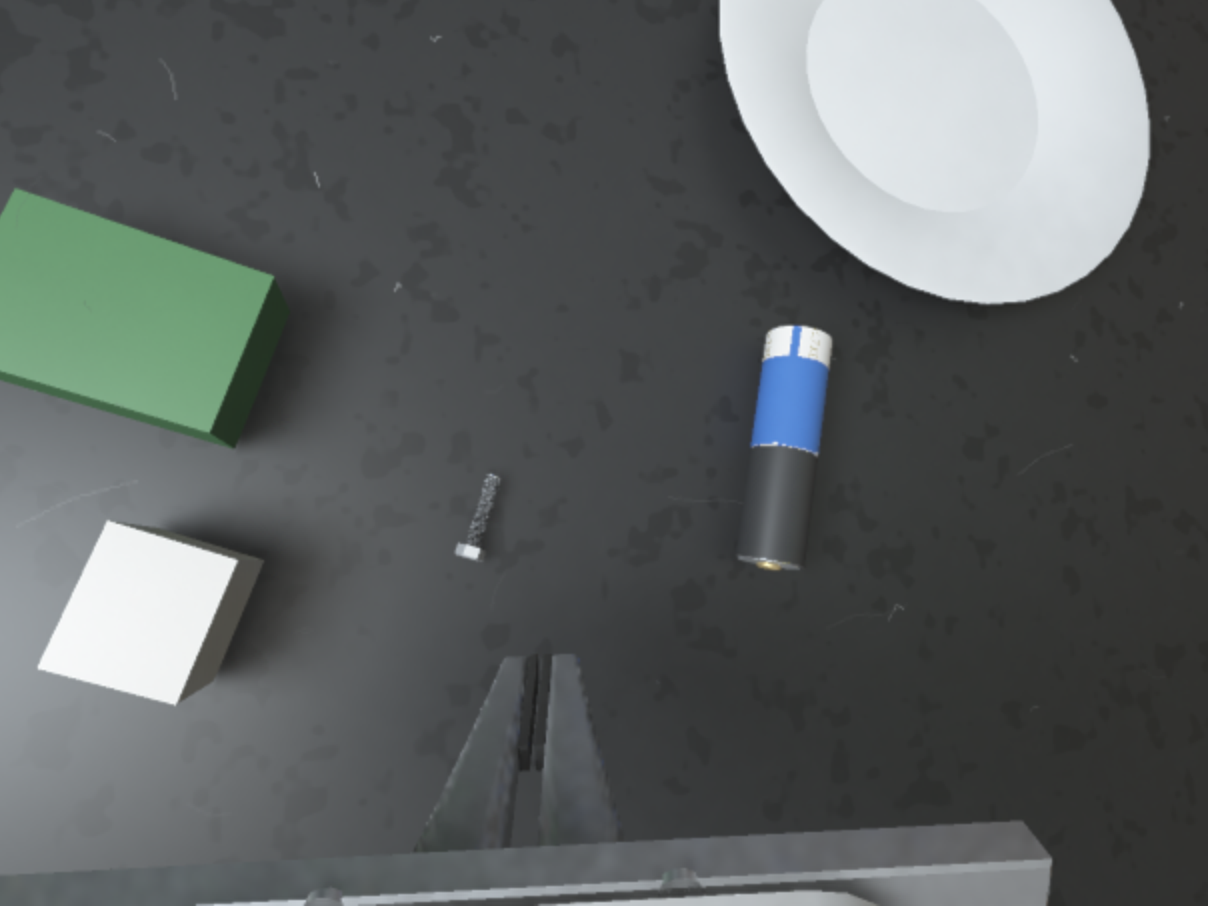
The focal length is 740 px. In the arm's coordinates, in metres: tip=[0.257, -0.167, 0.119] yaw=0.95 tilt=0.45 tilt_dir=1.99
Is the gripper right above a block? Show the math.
Block: at (153, 613)
Where the gripper would land: (501, 633)
Gap right in the picture ≈ -0.070 m
Gap up in the picture ≈ 0.012 m
Picture right, in the arm's axes = (cos(yaw), sin(yaw)) = (cos(0.95), sin(0.95)) = (0.582, 0.813)
Picture up, in the arm's axes = (-sin(yaw), cos(yaw)) = (-0.813, 0.582)
Move = gap right × picture right + gap up × picture up = -0.070 × (0.582, 0.813) + 0.012 × (-0.813, 0.582) = (-0.050, -0.050) m
Target = tip + move = (0.257, -0.167) + (-0.050, -0.050) = (0.207, -0.217) m
Length of the move = √((-0.050)² + (-0.050)²) = 0.071 m
Lined up (within 0.02 m)? 0.071 ≥ 0.02, so no
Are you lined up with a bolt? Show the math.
Bolt: at (481, 521)
Where the gripper would land: (501, 633)
Gap right in the picture ≈ -0.005 m
Gap up in the picture ≈ 0.029 m
Picture right, in the arm's axes = (cos(yaw), sin(yaw)) = (cos(0.95), sin(0.95)) = (0.582, 0.813)
Picture up, in the arm's axes = (-sin(yaw), cos(yaw)) = (-0.813, 0.582)
Move = gap right × picture right + gap up × picture up = -0.005 × (0.582, 0.813) + 0.029 × (-0.813, 0.582) = (-0.026, 0.013) m
Target = tip + move = (0.257, -0.167) + (-0.026, 0.013) = (0.231, -0.154) m
Length of the move = √((-0.026)² + 0.013²) = 0.029 m
Lined up (within 0.02 m)? 0.029 ≥ 0.02, so no
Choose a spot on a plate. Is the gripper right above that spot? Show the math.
Plate: at (943, 107)
Where the gripper would land: (501, 633)
Gap right in the picture ≈ 0.152 m
Gap up in the picture ≈ 0.160 m
Picture right, in the arm's axes = (cos(yaw), sin(yaw)) = (cos(0.95), sin(0.95)) = (0.582, 0.813)
Picture up, in the arm's axes = (-sin(yaw), cos(yaw)) = (-0.813, 0.582)
Move = gap right × picture right + gap up × picture up = 0.152 × (0.582, 0.813) + 0.160 × (-0.813, 0.582) = (-0.042, 0.217) m
Target = tip + move = (0.257, -0.167) + (-0.042, 0.217) = (0.215, 0.050) m
Length of the move = √((-0.042)² + 0.217²) = 0.221 m
Lined up (within 0.02 m)? 0.221 ≥ 0.02, so no
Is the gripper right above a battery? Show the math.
Battery: at (785, 449)
Where the gripper would land: (501, 633)
Gap right in the picture ≈ 0.075 m
Gap up in the picture ≈ 0.044 m
Picture right, in the arm's axes = (cos(yaw), sin(yaw)) = (cos(0.95), sin(0.95)) = (0.582, 0.813)
Picture up, in the arm's axes = (-sin(yaw), cos(yaw)) = (-0.813, 0.582)
Move = gap right × picture right + gap up × picture up = 0.075 × (0.582, 0.813) + 0.044 × (-0.813, 0.582) = (0.008, 0.087) m
Target = tip + move = (0.257, -0.167) + (0.008, 0.087) = (0.265, -0.080) m
Length of the move = √(0.008² + 0.087²) = 0.087 m
Lined up (within 0.02 m)? 0.087 ≥ 0.02, so no
